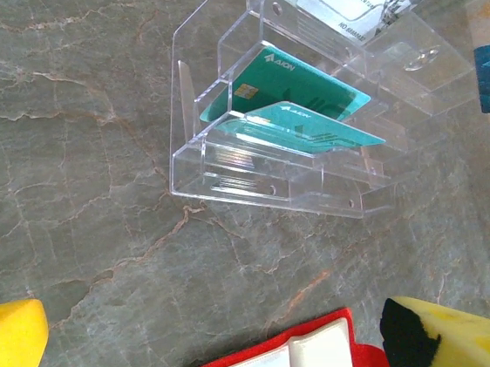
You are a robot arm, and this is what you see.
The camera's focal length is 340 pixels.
- fingertip centering move for the teal-green card at 275,77 (centimeters): right: 3.1 and up: 4.9
- gripper advance to level with the teal-green card at 275,77 (centimeters): 10.3
